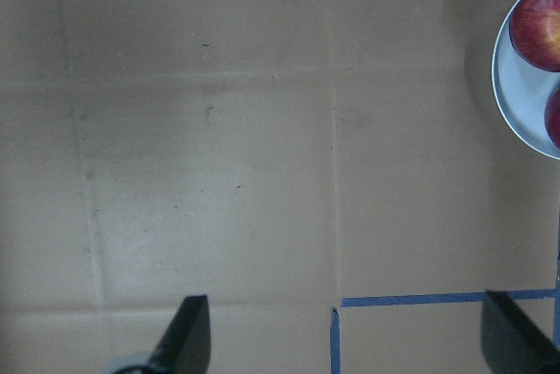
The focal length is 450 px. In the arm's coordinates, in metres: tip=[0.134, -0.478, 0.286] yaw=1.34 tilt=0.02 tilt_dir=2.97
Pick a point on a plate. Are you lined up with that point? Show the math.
Plate: at (511, 94)
Where the gripper would land: (323, 176)
Error right in the image ≈ 0.181 m
Error up in the image ≈ 0.077 m
Image right, in the arm's axes = (cos(yaw), sin(yaw)) = (cos(1.34), sin(1.34)) = (0.229, 0.973)
Image up, in the arm's axes = (-sin(yaw), cos(yaw)) = (-0.973, 0.229)
Move = error right × image right + error up × image up = 0.181 × (0.229, 0.973) + 0.077 × (-0.973, 0.229) = (-0.033, 0.194) m
Goal = tip + move = (0.134, -0.478) + (-0.033, 0.194) = (0.101, -0.284) m
Length of the move = √((-0.033)² + 0.194²) = 0.197 m
Lined up (within 0.02 m)? 0.197 ≥ 0.02, so no
